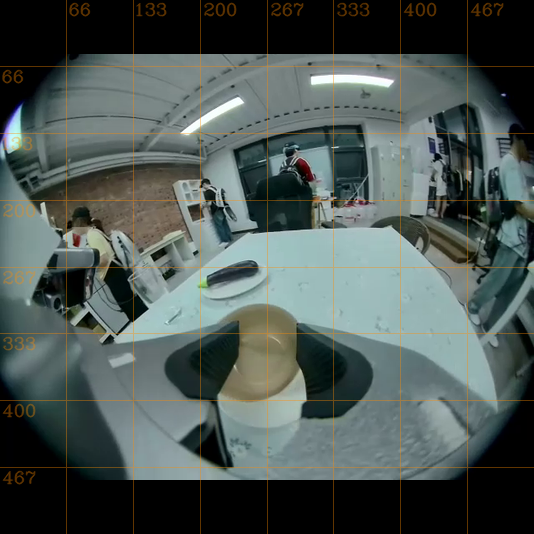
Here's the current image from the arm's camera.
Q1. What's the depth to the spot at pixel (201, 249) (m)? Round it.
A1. 3.1 m.

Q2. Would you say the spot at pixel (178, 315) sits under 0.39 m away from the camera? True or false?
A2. True.

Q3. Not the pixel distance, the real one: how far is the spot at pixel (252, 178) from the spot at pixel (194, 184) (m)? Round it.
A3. 1.6 m.

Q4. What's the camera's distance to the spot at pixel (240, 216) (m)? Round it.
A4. 3.7 m.

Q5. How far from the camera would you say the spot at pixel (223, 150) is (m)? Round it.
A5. 2.8 m.

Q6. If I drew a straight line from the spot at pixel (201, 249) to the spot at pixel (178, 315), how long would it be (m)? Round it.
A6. 3.3 m.

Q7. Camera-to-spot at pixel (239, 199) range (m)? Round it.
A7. 3.4 m.

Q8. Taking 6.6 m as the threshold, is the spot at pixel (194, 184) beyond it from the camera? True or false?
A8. False.

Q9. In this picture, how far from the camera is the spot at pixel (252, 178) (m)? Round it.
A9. 3.3 m.

